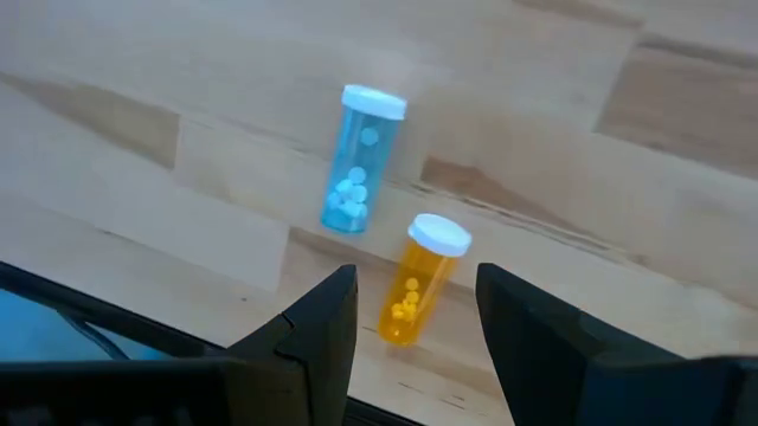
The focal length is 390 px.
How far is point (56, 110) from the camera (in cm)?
20.9
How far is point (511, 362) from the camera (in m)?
0.084
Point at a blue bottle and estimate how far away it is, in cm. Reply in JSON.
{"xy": [374, 108], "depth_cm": 15.5}
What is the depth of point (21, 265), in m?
0.252
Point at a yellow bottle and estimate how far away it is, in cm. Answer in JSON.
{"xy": [441, 240], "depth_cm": 16.7}
